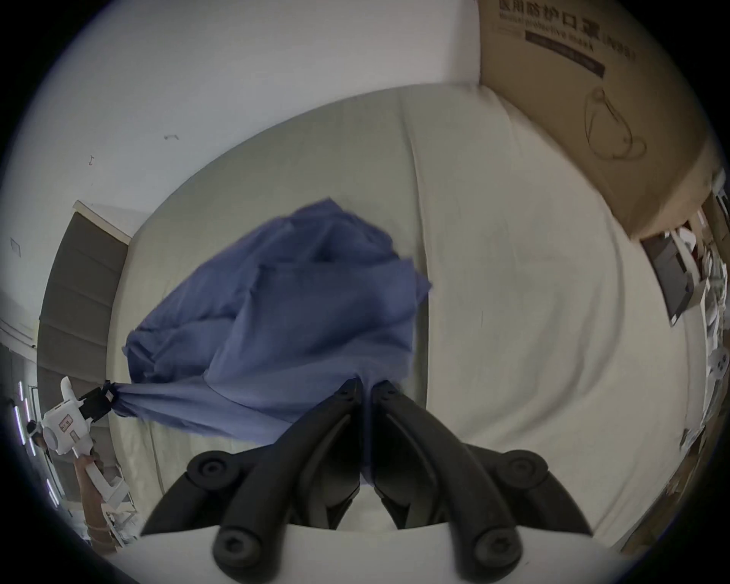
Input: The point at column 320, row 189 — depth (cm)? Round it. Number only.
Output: 29
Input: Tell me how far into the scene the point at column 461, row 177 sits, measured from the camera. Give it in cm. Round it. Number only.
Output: 24
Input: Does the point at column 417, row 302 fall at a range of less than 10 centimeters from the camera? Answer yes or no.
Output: no
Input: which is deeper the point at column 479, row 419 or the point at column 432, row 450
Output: point at column 479, row 419
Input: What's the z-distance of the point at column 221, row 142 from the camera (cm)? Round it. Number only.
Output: 45
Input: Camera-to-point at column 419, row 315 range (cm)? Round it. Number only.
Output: 20
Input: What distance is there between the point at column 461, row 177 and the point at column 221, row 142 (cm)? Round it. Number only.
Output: 67
